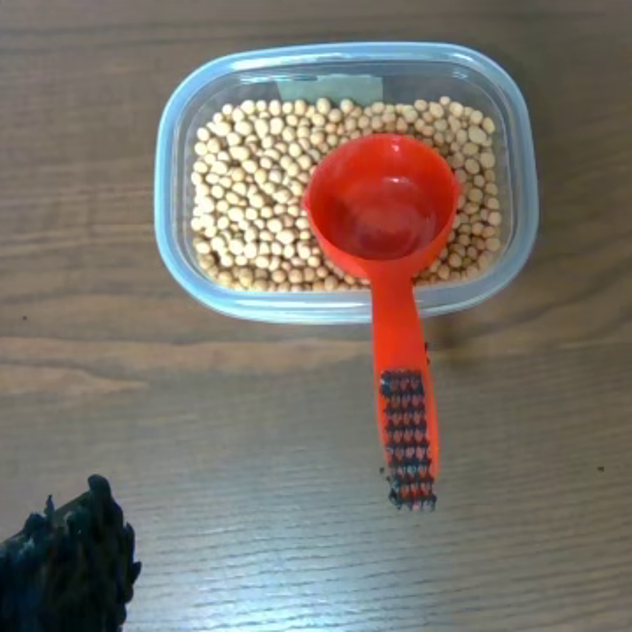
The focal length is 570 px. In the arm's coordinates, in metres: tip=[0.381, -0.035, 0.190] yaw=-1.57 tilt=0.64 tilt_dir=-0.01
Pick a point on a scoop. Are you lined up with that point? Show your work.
Scoop: pixel (385, 190)
Where the gripper would land if it went straight down: (386, 475)
Offset right in the picture ≈ -0.002 m
Offset up in the picture ≈ 0.127 m
Picture right, in the arm's axes = (cos(yaw), sin(yaw)) = (cos(-1.57), sin(-1.57)) = (0.001, -1.000)
Picture up, in the arm's axes = (-sin(yaw), cos(yaw)) = (1.000, 0.001)
Move = offset right * picture right + offset up * picture up = -0.002 * (0.001, -1.000) + 0.127 * (1.000, 0.001) = (0.127, 0.002) m
Goal = tip + move = (0.381, -0.035) + (0.127, 0.002) = (0.508, -0.033) m
Distance to move = sqrt(0.127^2 + 0.002^2) = 0.127 m
Lined up (within 0.02 m)? 0.127 >= 0.02, so no
